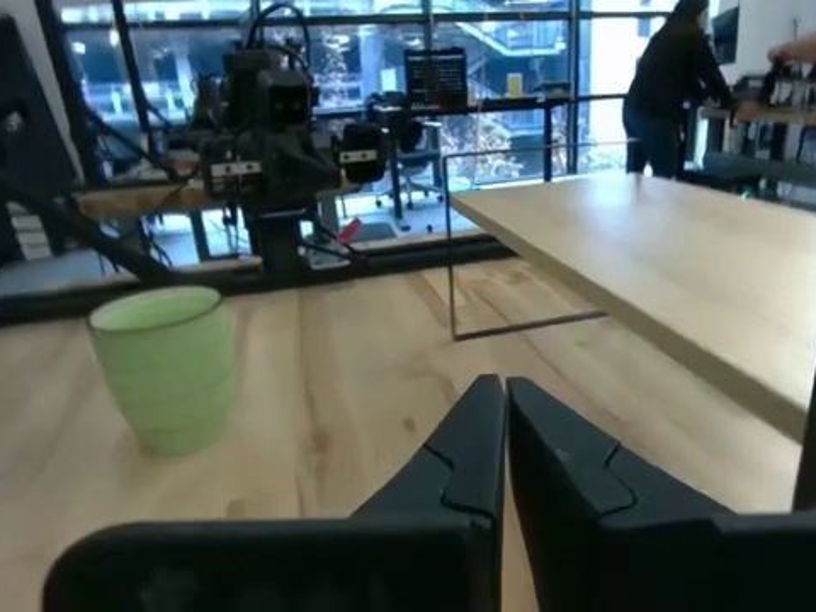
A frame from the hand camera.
Q1. Longest side of the green mug at (x=162, y=330) — how long? I need it in meters. Tell me briefly.
A1. Approximately 0.125 m.

Q2. the depth at the green mug at (x=162, y=330)? I need it in meters. Tell me briefly.
A2. The green mug at (x=162, y=330) sits about 0.352 m away.

